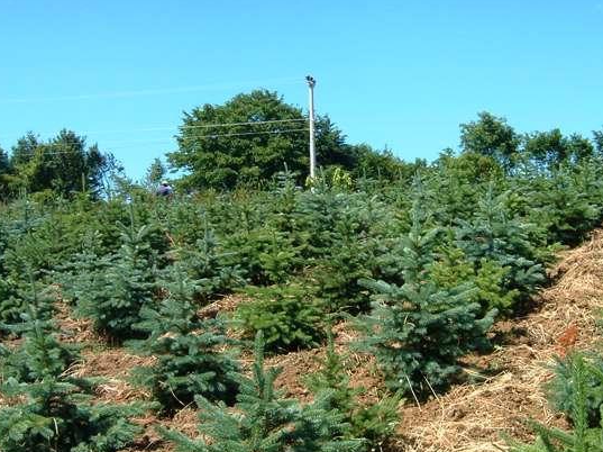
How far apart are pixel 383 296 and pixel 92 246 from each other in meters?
4.87

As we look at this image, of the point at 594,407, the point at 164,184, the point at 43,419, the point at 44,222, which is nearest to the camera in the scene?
the point at 594,407

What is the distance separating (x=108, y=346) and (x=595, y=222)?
5856 mm

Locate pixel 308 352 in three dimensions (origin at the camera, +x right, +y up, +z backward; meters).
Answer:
(0.06, -1.12, -6.20)

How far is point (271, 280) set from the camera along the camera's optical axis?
7.57m

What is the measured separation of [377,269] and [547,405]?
8.11ft

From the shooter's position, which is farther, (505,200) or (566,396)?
(505,200)

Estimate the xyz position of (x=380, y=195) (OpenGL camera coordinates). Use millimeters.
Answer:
(1231, 484, -10918)

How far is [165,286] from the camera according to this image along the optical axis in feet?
18.4

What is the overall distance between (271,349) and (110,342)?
6.48 feet

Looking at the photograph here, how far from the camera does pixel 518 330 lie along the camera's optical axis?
6.06 meters

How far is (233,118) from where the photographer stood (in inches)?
1929

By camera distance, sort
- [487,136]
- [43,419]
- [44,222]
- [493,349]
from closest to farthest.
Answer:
[43,419], [493,349], [44,222], [487,136]

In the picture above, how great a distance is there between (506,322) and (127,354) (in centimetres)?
361

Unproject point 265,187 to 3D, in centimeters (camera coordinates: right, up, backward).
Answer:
(-67, 72, -1299)

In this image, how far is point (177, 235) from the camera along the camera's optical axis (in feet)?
31.6

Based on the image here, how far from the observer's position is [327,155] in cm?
4692

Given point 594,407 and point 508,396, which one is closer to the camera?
point 594,407

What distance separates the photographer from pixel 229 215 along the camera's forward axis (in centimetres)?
967

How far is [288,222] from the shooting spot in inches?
329

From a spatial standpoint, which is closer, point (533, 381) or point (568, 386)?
point (568, 386)

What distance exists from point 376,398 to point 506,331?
1532mm

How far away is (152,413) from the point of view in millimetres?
5572
